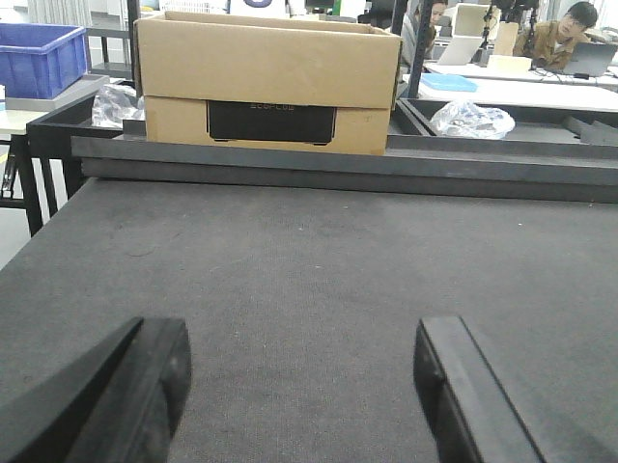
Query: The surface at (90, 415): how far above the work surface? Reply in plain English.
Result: Its height is 31.0 cm.
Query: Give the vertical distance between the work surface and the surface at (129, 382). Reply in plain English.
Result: Its height is 30.8 cm.
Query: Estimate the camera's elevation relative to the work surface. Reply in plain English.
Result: It's 37.6 cm up.
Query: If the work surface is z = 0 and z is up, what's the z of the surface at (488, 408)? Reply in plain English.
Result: Its height is 31.4 cm.
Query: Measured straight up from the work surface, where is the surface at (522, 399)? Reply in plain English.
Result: It's 31.3 cm up.
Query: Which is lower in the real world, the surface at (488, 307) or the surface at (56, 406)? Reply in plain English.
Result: It's the surface at (488, 307).
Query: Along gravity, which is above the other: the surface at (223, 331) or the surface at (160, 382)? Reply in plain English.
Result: It's the surface at (160, 382).
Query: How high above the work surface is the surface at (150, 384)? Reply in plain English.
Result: It's 30.9 cm up.
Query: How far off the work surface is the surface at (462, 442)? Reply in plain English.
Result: Its height is 31.1 cm.
